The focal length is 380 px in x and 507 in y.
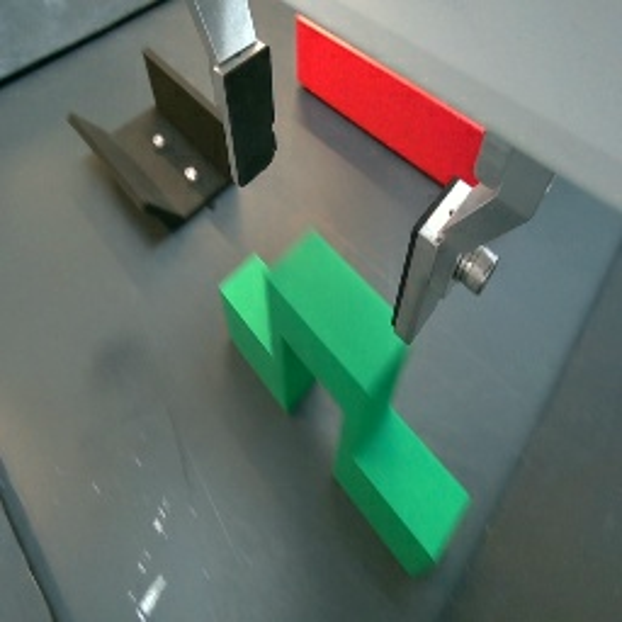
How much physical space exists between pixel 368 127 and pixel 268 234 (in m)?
0.135

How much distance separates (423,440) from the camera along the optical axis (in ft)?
0.788

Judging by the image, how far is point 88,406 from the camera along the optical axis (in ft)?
0.819

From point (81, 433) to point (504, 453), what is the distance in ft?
0.883

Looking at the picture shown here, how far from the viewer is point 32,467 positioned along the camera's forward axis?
0.232 meters

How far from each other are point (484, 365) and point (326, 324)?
0.158 meters

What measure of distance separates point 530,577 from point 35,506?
271mm

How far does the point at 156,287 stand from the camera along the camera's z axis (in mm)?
291

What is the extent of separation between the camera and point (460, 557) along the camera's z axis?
21.1 centimetres

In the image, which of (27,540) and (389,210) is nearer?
(27,540)

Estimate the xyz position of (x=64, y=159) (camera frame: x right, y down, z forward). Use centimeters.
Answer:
(-22.7, -10.8, 35.6)

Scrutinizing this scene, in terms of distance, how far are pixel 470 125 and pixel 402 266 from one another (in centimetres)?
9.8

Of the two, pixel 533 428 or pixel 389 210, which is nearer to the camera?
pixel 533 428

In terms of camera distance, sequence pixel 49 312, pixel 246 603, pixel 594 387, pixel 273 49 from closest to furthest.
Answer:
pixel 246 603 → pixel 594 387 → pixel 49 312 → pixel 273 49

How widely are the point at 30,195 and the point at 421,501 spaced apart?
36.8 cm

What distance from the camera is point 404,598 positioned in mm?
202

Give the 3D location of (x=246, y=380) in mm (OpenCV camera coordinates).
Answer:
(-39, 35, 258)

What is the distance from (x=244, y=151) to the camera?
159 millimetres

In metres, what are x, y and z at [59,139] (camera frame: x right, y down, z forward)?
(-0.240, -0.126, 0.368)

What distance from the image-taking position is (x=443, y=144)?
12.53 inches

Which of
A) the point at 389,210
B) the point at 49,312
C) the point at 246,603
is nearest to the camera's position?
the point at 246,603

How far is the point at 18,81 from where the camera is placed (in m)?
0.411

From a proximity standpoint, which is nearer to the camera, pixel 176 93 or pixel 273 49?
pixel 176 93
